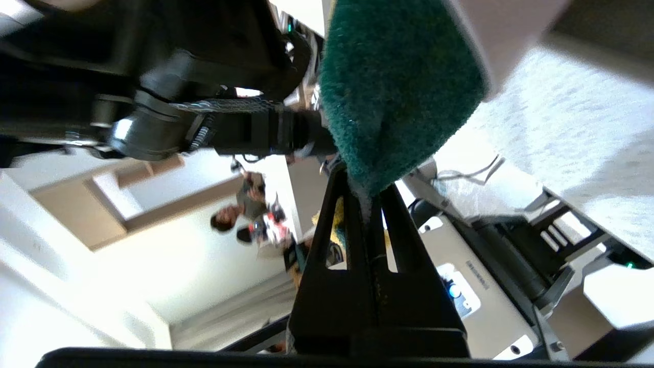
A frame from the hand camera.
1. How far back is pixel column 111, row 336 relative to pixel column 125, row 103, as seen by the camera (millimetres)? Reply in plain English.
3242 mm, approximately.
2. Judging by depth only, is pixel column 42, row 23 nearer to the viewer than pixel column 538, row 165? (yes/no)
Yes.
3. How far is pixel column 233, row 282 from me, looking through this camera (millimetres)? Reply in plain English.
The depth is 4576 mm.
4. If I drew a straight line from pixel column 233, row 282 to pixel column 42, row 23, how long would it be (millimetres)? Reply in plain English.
Approximately 4807 mm.
